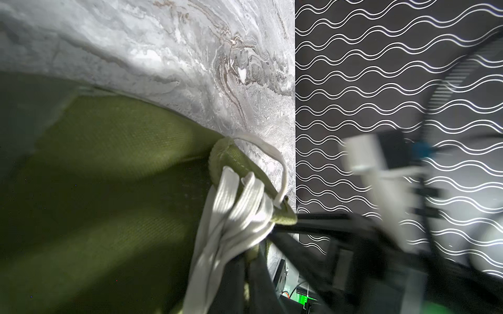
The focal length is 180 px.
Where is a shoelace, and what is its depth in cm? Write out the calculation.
Pixel: (236, 225)
Edge pixels: (201, 217), (262, 239)
Span in pixels = sqrt((262 - 201)^2 + (239 - 217)^2) = 65 px
True span: about 3.2 cm
Depth = focal length * true span / span in pixels = 180 * 3.2 / 65 = 8.9 cm
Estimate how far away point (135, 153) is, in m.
0.090
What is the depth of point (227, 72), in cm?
19.1
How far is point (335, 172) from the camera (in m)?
0.548
